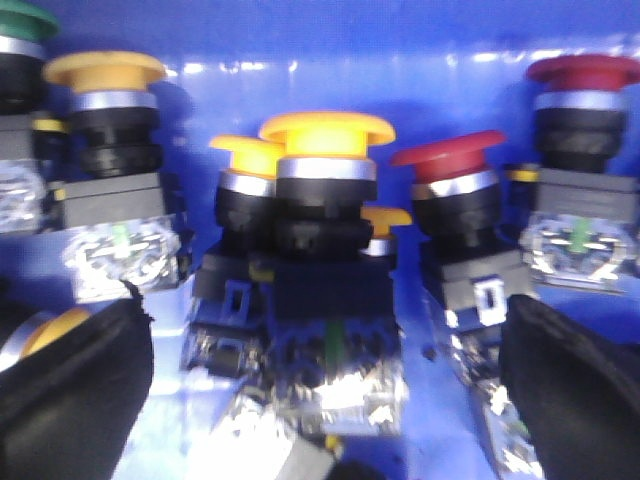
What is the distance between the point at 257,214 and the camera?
0.156 m

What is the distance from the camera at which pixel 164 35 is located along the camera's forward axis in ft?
0.615

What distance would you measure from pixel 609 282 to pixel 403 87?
0.099 m

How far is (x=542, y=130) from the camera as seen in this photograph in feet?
0.560

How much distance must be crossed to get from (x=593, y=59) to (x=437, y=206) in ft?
0.219

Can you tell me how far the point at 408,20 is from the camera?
0.619ft

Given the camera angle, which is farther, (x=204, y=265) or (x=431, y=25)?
(x=431, y=25)

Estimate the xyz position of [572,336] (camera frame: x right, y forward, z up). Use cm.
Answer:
(4.2, 8.3, -2.0)

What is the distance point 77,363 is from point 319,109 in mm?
134

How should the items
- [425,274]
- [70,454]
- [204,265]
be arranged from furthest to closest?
[425,274] > [204,265] > [70,454]

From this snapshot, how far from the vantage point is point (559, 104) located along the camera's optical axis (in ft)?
0.543

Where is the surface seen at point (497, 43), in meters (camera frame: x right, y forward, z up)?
(0.067, 0.188, 0.066)

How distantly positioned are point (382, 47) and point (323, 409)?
132 mm

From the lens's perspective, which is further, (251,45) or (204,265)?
(251,45)

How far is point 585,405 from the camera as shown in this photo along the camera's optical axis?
0.257ft

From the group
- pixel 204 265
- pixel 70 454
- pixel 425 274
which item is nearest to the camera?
pixel 70 454

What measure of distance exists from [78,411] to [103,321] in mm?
15

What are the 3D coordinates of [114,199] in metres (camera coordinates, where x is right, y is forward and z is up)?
(-0.067, 0.160, 0.006)

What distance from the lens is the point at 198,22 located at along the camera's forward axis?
187mm

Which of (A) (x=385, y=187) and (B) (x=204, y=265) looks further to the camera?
(A) (x=385, y=187)

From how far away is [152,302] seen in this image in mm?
189

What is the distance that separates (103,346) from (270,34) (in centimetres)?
14.1

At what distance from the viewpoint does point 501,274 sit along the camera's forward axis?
157mm
